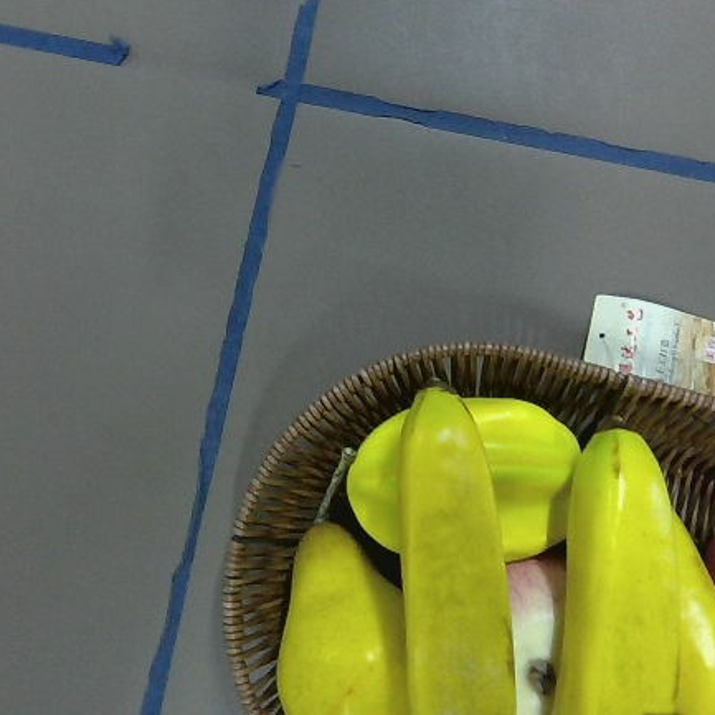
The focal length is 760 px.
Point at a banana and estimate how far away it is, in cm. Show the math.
Location: (618, 669)
Opposite edges: (567, 571), (677, 576)
Size in the image = √((677 − 567)² + (576 − 571)²) = 110 px
Actual size ≈ 3.9 cm
Depth = focal length × actual size / size in the image = 760 × 3.9 / 110 = 26.9 cm
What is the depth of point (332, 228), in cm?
39.2
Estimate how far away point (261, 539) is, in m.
0.352
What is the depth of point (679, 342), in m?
0.376
